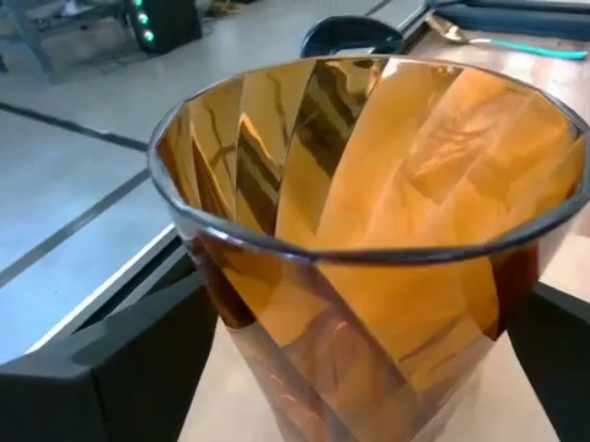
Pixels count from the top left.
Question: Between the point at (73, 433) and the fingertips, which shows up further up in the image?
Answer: the fingertips

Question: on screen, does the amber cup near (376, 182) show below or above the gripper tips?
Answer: above

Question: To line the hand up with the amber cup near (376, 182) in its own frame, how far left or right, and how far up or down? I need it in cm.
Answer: 0.6 right; 2.0 up

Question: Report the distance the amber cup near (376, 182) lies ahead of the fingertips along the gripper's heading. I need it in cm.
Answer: 4.6

